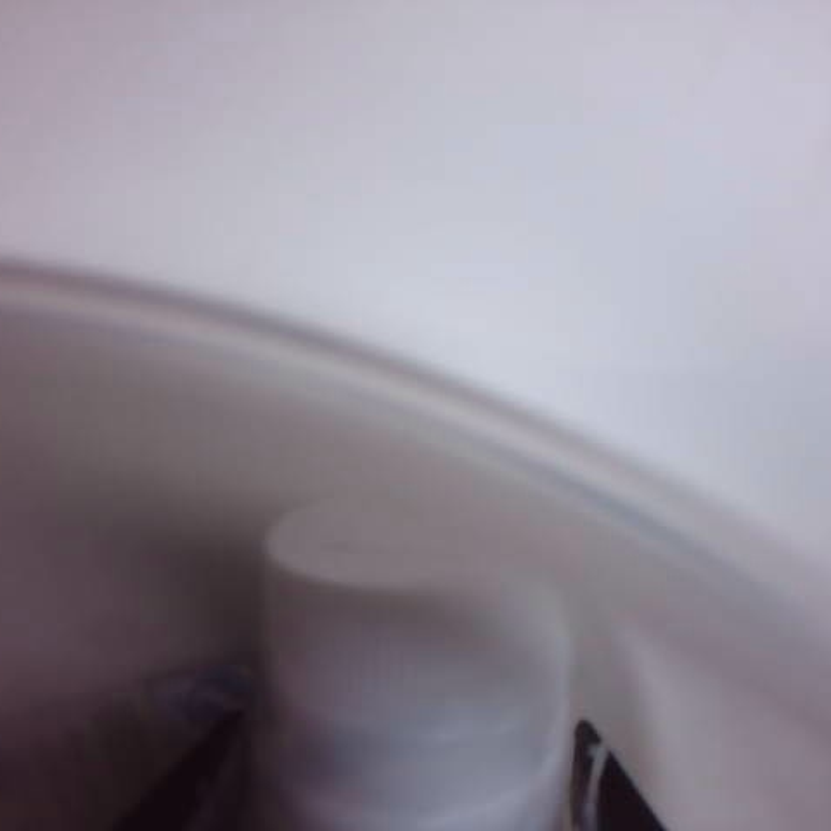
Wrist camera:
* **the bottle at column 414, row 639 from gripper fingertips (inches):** 0.4
